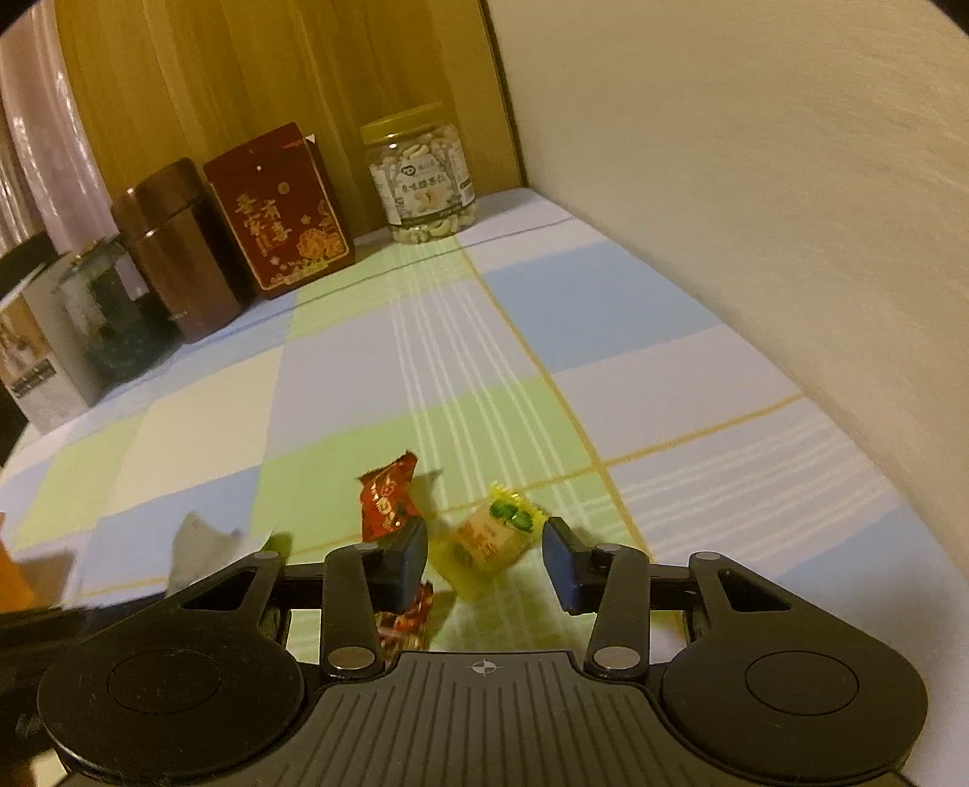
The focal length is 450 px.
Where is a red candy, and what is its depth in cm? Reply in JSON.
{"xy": [388, 497], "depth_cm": 18.4}
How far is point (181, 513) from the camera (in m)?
0.238
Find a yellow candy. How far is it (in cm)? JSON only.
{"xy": [494, 536], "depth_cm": 17.1}
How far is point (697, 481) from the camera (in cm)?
17.5
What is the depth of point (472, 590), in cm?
16.5
